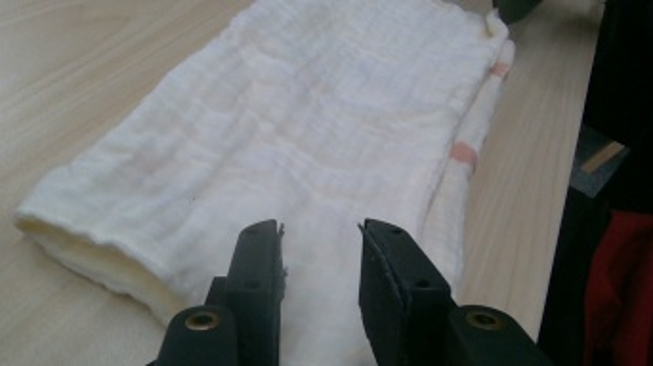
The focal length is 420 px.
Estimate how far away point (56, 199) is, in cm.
11.4
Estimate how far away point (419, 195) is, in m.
0.172
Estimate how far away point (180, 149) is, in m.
0.161
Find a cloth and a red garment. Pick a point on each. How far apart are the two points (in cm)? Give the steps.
Cloth: at (312, 126), depth ≈ 18.8 cm
Red garment: at (636, 283), depth ≈ 23.3 cm
Difference across the image ≈ 20.3 cm
Depth difference = 23.3 - 18.8 = 4.5 cm
Total distance = sqrt(difference across the image^2 + depth difference^2) = sqrt(20.3^2 + 4.5^2) = 20.8 cm
